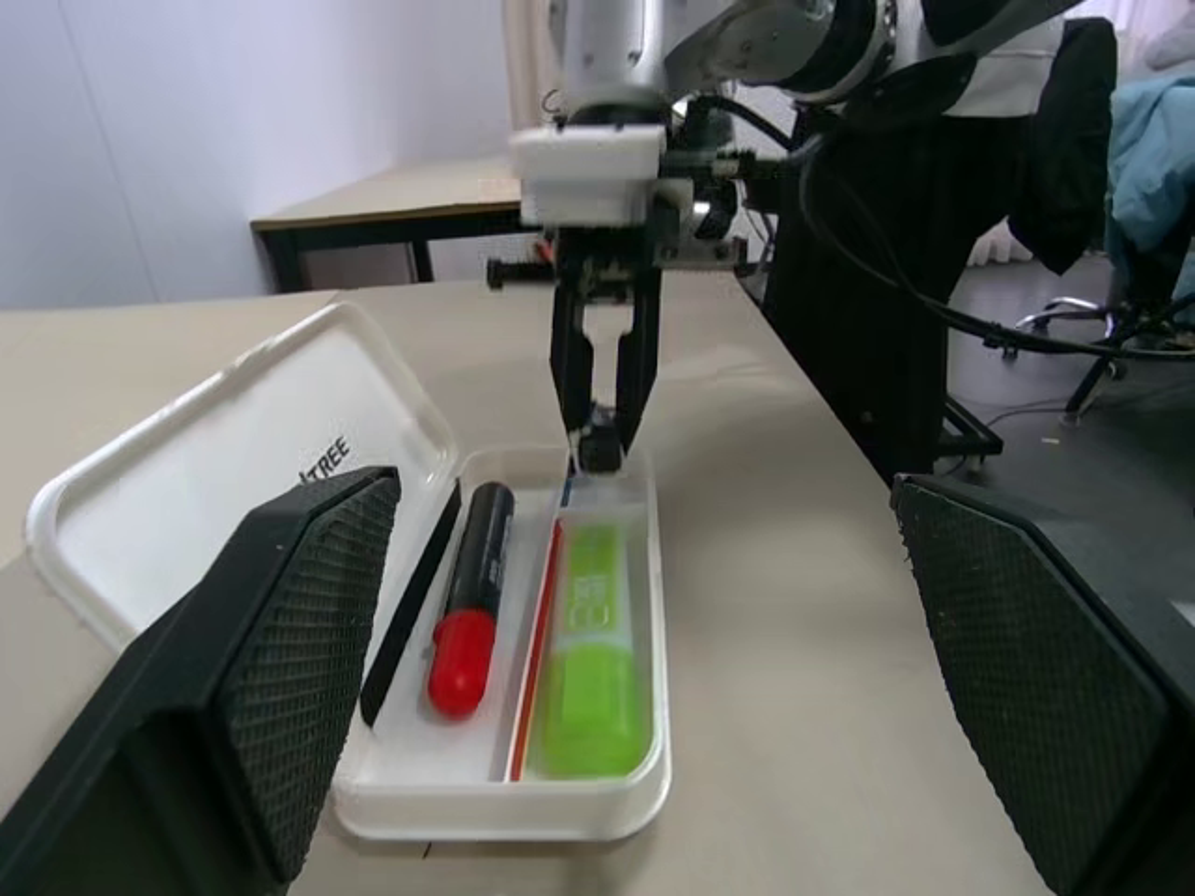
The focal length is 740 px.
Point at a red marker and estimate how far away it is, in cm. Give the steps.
Location: (467, 630)
Opposite edges: (449, 595), (496, 604)
Size in pixels = √((496 - 449)² + (604 - 595)²) = 48 px
Actual size ≈ 1.6 cm
Depth = focal length · actual size / size in pixels = 740 · 1.6 / 48 = 24.7 cm
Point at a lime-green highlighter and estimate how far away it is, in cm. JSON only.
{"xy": [590, 717], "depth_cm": 19.3}
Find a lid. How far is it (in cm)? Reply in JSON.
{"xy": [131, 527], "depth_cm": 17.6}
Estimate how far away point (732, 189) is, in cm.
28.6
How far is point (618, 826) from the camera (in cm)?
17.1
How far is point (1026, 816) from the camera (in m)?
0.072
